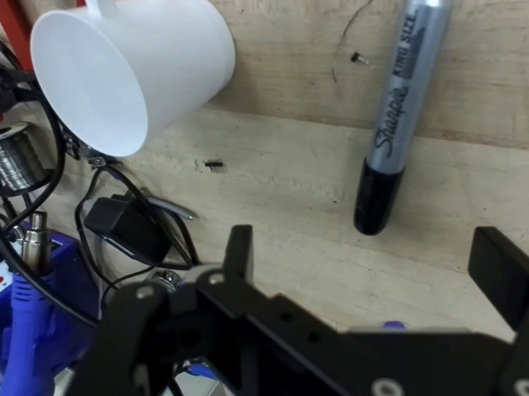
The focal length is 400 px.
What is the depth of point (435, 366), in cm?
8.5
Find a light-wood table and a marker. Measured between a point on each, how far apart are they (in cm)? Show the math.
Light-wood table: pixel (527, 181), depth ≈ 21.5 cm
Marker: pixel (400, 104), depth ≈ 20.0 cm
Offset across the image ≈ 8.1 cm
Depth offset = 21.5 − 20.0 = 1.5 cm
Straight-line distance = √(offset across the image² + depth offset²) = √(8.1² + 1.5²) = 8.2 cm
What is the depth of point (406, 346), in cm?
9.1
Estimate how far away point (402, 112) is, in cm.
20.1
